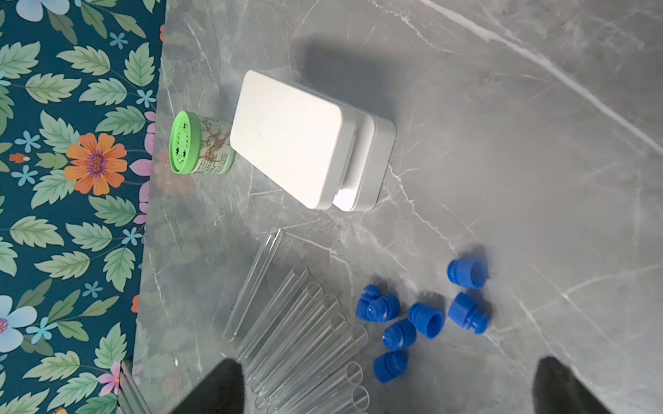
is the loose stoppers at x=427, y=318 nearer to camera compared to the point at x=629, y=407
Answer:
no
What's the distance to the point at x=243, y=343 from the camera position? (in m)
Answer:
0.417 m
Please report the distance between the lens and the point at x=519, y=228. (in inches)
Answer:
7.4 in
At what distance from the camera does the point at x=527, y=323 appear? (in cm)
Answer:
18.4 cm
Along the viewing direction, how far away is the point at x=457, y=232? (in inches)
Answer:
8.5 in
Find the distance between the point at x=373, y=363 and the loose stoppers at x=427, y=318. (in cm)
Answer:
5.8 cm
